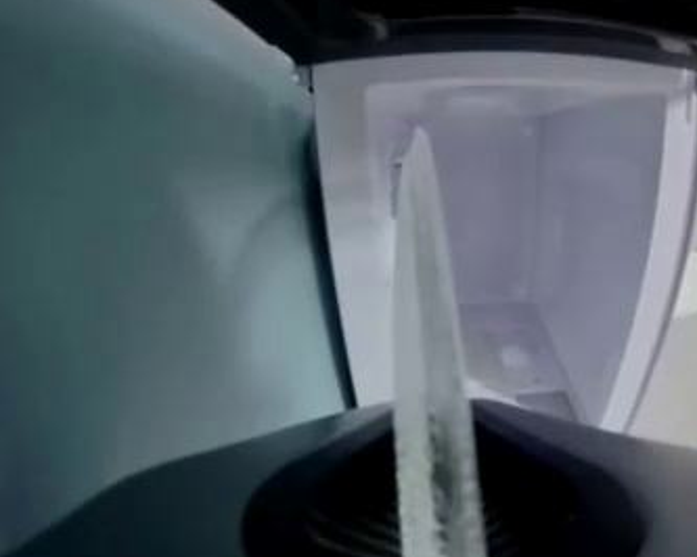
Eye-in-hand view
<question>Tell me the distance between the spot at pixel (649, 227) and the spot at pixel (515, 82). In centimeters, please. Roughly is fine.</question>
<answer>12 cm.</answer>
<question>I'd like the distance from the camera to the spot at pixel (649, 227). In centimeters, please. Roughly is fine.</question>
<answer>14 cm.</answer>
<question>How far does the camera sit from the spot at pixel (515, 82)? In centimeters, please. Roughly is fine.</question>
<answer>12 cm.</answer>
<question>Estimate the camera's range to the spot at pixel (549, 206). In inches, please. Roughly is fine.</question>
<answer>12 in.</answer>
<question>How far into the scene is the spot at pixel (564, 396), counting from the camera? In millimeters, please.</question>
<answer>259 mm.</answer>
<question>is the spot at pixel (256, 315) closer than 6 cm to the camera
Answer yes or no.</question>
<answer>No.</answer>
